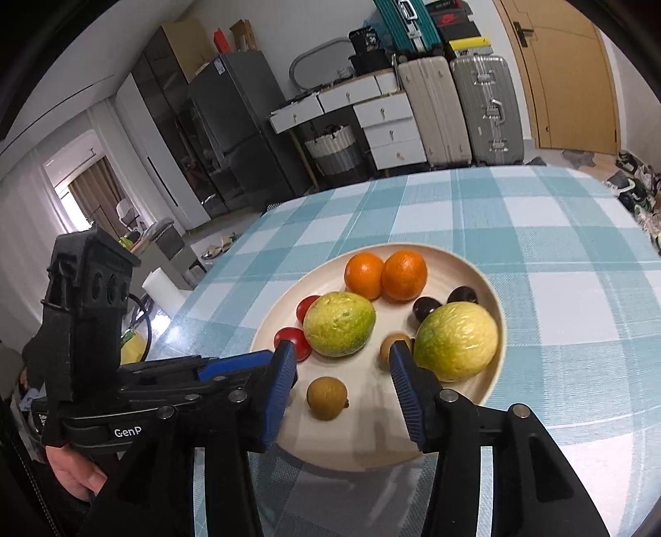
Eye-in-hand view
Before I do anything, I need to know how wide the large green-yellow fruit near 338,325 is. Answer in centimetres. Number only.
4.9
Which of these is closer to the viewer: the cream plate near 368,437 or the red tomato near 304,351?
cream plate
